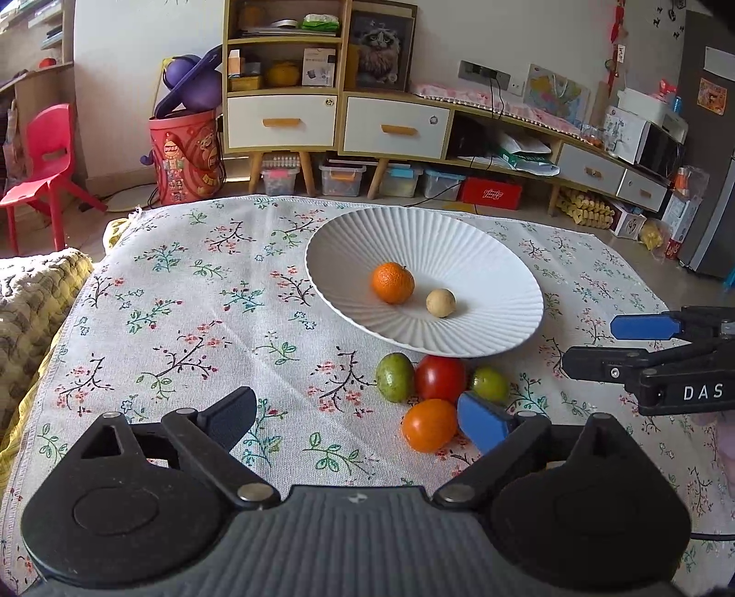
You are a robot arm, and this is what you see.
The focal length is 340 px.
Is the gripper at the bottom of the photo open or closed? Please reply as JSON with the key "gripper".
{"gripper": "open"}
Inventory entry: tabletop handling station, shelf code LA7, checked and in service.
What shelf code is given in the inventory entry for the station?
Shelf code LA7
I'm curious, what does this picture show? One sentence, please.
A black gripper reaches over a table with a floral cloth, where a fluted white plate and several small round fruits or vegetables sit, with a second gripper at the right and a living room behind.
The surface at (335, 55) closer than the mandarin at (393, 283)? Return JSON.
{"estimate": false}
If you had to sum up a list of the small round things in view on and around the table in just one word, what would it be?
Produce
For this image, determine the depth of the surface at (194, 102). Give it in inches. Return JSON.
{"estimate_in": 34.5}
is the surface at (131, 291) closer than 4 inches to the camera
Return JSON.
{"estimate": false}
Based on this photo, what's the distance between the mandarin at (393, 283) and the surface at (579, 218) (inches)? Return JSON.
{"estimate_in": 61.3}
